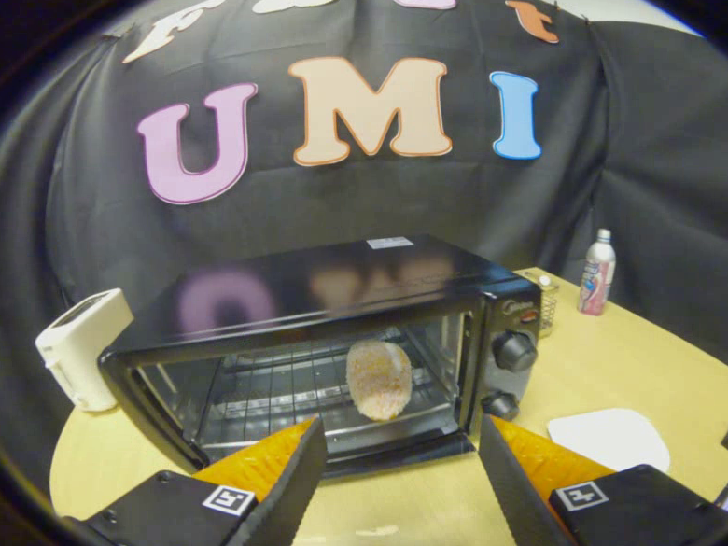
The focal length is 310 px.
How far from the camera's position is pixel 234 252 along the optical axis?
0.630 m

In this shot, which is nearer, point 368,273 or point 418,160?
point 368,273

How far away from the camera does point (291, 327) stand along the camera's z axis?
166mm

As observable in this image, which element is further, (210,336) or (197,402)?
(197,402)

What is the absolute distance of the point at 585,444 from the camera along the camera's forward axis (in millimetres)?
202

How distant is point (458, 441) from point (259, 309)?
0.217 metres

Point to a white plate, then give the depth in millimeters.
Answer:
(611, 438), 194 millimeters

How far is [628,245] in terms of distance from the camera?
0.681 meters

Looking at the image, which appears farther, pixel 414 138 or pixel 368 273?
pixel 414 138

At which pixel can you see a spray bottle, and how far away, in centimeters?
(597, 273), 44.9 centimeters

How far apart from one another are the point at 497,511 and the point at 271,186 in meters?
0.687

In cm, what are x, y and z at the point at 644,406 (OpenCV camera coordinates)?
(36.2, 19.0, 23.1)

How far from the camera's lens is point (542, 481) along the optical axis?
0.209 feet

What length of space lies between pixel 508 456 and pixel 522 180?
0.780 m

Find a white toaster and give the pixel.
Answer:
(81, 347)

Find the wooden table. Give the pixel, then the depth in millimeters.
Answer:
(643, 369), 293 millimeters

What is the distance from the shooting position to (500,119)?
0.611m

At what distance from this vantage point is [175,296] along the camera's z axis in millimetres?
248

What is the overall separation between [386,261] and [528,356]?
0.500 ft

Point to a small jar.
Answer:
[547,304]

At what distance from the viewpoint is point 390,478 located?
22.2cm

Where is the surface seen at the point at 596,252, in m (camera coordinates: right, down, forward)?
(0.429, -0.059, 0.451)
